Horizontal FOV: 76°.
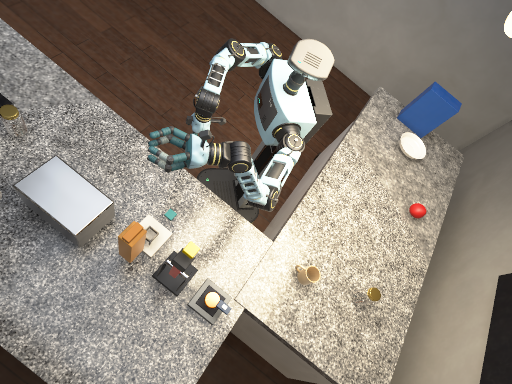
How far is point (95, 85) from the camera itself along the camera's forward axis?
2588 millimetres

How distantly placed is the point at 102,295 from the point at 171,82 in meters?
2.123

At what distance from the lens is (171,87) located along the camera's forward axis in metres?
2.835

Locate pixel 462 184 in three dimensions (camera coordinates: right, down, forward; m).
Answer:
(1.938, -0.070, 3.074)

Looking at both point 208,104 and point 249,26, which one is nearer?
point 208,104

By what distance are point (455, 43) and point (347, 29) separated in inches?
40.05

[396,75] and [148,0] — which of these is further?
[396,75]

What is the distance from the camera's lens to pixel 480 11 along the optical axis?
2711mm

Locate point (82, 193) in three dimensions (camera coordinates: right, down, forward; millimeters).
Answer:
(-629, 5, 1187)

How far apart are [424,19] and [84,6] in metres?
3.025

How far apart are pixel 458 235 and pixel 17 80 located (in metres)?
3.013

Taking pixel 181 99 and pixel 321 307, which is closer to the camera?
pixel 321 307

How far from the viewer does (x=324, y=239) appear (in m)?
1.648

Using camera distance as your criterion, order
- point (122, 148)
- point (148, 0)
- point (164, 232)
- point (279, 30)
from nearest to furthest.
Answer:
1. point (164, 232)
2. point (122, 148)
3. point (148, 0)
4. point (279, 30)

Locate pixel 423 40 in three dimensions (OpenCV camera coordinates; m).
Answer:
(1.576, -1.425, 3.081)

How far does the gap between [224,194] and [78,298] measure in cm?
125.8

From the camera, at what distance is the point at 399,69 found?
133.04 inches

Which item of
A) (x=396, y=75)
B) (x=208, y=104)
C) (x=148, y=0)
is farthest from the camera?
(x=396, y=75)

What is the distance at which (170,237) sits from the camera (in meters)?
1.394

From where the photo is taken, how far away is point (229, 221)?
1518 mm

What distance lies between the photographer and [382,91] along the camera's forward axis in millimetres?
2320

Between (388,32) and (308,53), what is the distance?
8.448 ft

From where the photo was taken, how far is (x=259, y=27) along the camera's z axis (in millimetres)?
3565
